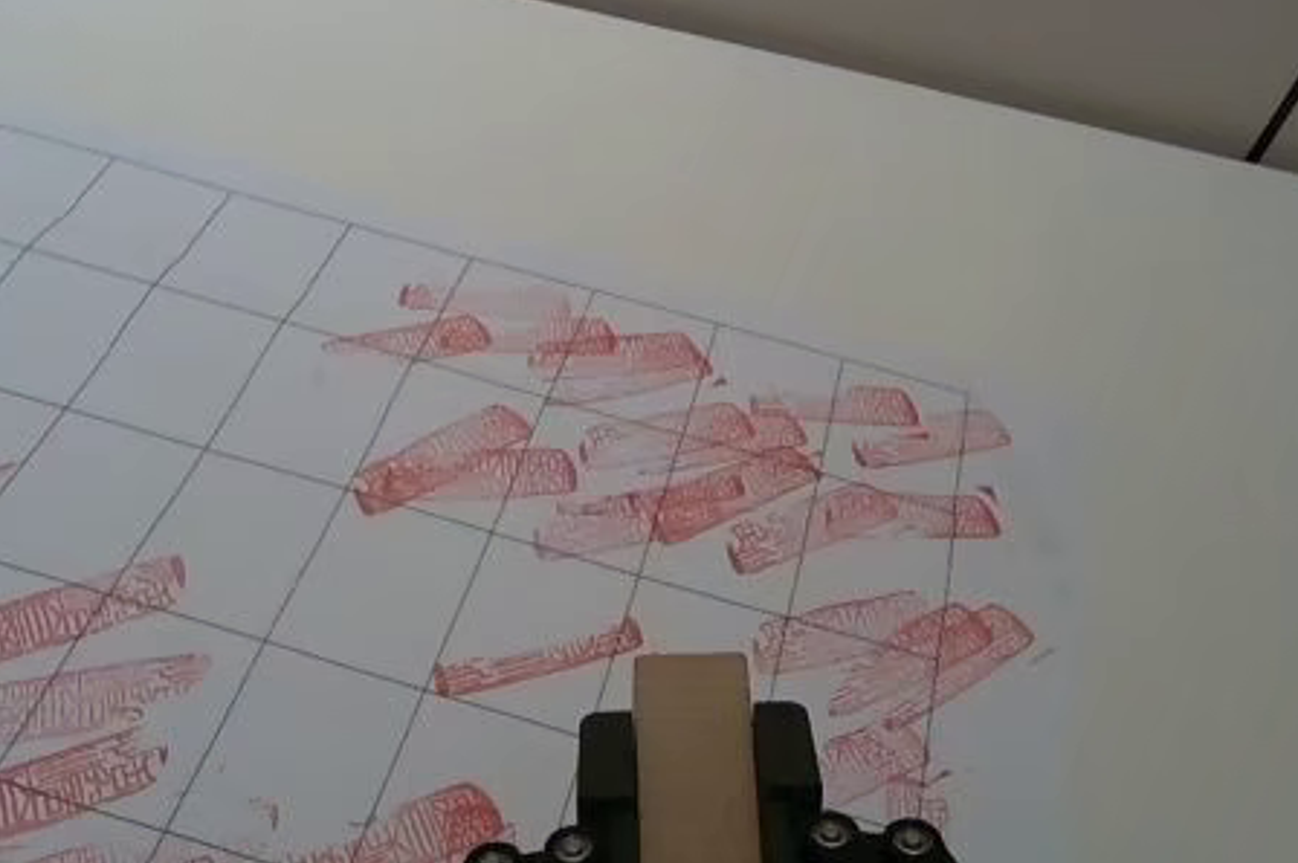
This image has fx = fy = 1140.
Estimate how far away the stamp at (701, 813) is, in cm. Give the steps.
True size ≈ 1.6 cm
Opposite edges: (639, 816), (757, 811)
Apparent size = √((757 − 639)² + (816 − 811)²) = 118 px
Depth = focal length × true size / apparent size = 1140 × 1.6 / 118 = 15.5 cm
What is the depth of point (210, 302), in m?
0.279
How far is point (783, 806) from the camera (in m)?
0.151
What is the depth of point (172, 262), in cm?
28.4
